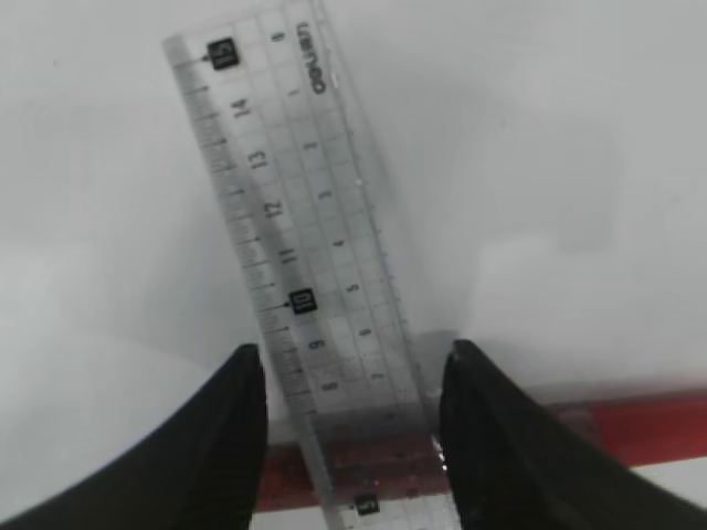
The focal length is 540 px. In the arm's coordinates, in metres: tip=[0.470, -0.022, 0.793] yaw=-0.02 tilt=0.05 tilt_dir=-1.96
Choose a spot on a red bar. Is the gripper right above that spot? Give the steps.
Red bar: at (619, 424)
Going straight down, the gripper lands at: (350, 358)
Offset right in the image ~ 0.059 m
Offset up in the image ~ -0.012 m
Image right, in the arm's axes = (cos(yaw), sin(yaw)) = (cos(-0.02), sin(-0.02)) = (1.000, -0.020)
Image up, in the arm's axes = (-sin(yaw), cos(yaw)) = (0.020, 1.000)
Move = offset right * image right + offset up * image up = 0.059 * (1.000, -0.020) + (-0.012) * (0.020, 1.000) = (0.059, -0.013) m
New position = tip + move = (0.470, -0.022) + (0.059, -0.013) = (0.529, -0.035) m
Length of the move = sqrt(0.059**2 + (-0.013)**2) = 0.060 m
Lined up (within 0.02 m)? 0.060 >= 0.02, so no
